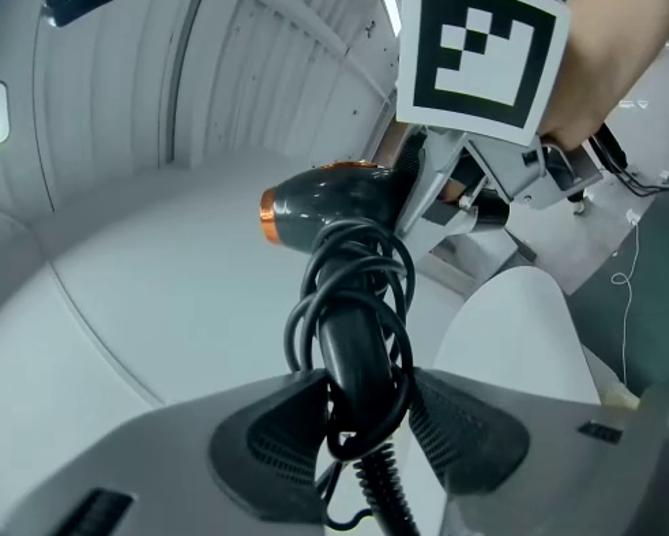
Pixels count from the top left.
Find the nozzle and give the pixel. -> x=282, y=210
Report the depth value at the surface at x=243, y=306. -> 69.7 cm
